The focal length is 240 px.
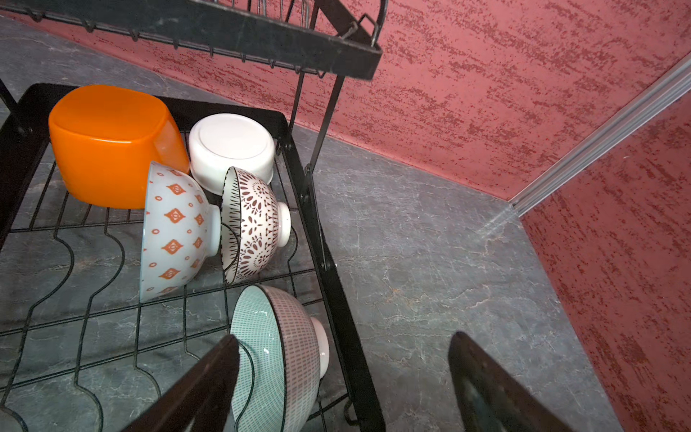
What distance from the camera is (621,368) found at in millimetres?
408

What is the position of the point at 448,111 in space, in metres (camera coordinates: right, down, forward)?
(0.216, -0.187, 0.491)

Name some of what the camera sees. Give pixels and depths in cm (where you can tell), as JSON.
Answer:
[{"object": "brown-patterned bowl", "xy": [254, 224], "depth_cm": 21.4}, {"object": "white bowl", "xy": [231, 146], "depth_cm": 30.1}, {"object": "orange bowl", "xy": [108, 146], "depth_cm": 22.3}, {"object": "orange-diamond bowl", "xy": [175, 231], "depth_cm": 18.8}, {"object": "pale green gridded bowl", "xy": [276, 355]}]

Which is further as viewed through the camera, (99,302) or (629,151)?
(629,151)

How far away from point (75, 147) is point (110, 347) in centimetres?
17.1

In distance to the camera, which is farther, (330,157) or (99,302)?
(330,157)

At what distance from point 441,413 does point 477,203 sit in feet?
1.367

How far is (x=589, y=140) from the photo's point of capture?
0.513 meters

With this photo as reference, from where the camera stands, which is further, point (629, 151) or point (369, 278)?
point (629, 151)

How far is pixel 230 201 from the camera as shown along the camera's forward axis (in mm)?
295

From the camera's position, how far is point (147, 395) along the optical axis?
0.679 feet

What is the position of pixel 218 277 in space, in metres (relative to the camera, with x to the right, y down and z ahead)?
(-0.142, 0.074, 0.281)

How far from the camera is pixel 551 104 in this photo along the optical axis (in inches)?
18.61

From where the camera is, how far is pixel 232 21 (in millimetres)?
116

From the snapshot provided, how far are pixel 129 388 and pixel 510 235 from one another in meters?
0.644

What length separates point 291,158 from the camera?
371 mm

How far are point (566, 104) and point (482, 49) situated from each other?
0.216 meters

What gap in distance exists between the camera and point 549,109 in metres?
0.480
